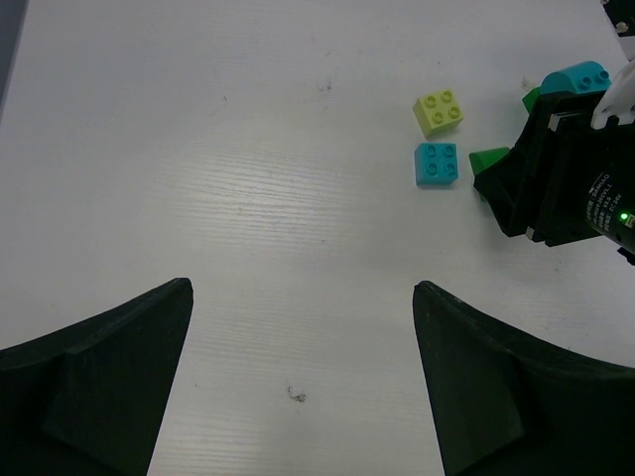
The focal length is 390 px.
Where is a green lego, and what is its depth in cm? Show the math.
Position in the image: (438, 111)
Edge pixels: (418, 121), (457, 104)
Span in pixels = √((457 - 418)² + (121 - 104)²) = 43 px
Actual span ≈ 3.6 cm
Depth = focal length × actual span / span in pixels = 390 × 3.6 / 43 = 32.7 cm
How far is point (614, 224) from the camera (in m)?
0.207
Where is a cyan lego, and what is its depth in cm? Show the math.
Position in the image: (435, 159)
Edge pixels: (435, 143), (437, 184)
Span in pixels = √((437 - 435)² + (184 - 143)²) = 41 px
Actual span ≈ 3.4 cm
Depth = focal length × actual span / span in pixels = 390 × 3.4 / 41 = 32.3 cm
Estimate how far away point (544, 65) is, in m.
0.371
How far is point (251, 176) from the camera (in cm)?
33.9
